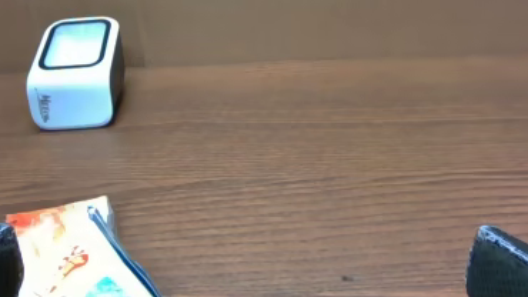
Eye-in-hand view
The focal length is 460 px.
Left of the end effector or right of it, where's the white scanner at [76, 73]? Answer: left
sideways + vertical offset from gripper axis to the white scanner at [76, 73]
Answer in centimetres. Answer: left 17.6, then down 12.4
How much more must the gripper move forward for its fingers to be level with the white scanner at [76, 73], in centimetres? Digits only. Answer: 37.3
